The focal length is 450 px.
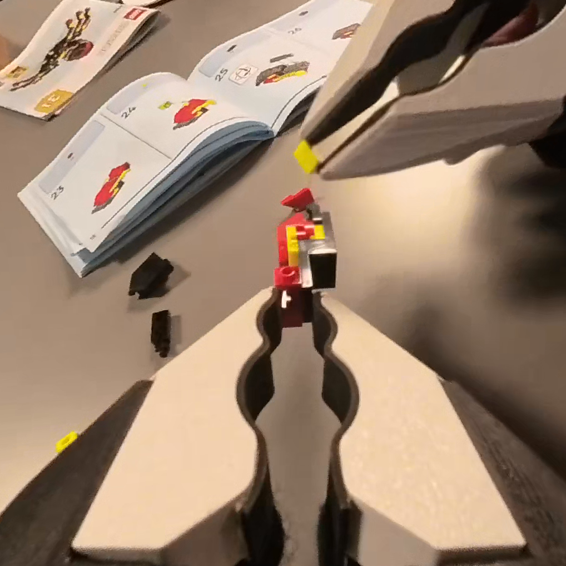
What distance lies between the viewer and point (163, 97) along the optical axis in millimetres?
291

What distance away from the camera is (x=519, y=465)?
0.234 ft

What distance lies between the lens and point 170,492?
0.07 meters

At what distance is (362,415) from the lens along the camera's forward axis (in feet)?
0.28

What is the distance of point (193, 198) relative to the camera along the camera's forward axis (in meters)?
0.26

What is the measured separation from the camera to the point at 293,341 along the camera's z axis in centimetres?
18.8

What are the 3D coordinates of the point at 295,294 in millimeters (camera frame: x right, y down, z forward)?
(4, 5, 139)

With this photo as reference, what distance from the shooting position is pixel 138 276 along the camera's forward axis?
0.730 ft

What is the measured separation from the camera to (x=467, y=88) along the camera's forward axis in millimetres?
123

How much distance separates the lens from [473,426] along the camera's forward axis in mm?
80
